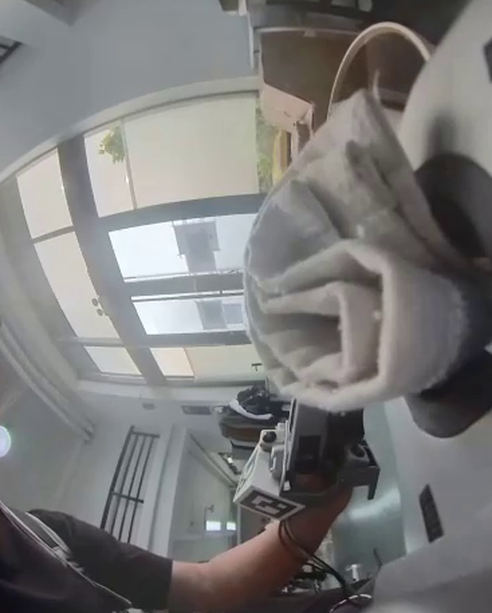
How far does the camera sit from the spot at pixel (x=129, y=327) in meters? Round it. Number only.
2.6
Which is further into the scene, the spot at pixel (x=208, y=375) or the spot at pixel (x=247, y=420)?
spot at pixel (x=208, y=375)
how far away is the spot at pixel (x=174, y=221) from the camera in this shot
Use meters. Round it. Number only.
1.9
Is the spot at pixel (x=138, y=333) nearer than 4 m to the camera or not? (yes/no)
yes
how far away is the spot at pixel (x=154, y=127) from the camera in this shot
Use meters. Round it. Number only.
1.4
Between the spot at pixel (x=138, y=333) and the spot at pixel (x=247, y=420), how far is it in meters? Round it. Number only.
1.9
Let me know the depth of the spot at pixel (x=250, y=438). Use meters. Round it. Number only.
2.7
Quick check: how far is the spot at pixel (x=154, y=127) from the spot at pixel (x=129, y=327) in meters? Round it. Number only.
2.4
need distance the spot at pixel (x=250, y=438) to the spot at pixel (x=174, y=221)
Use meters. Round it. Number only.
3.0
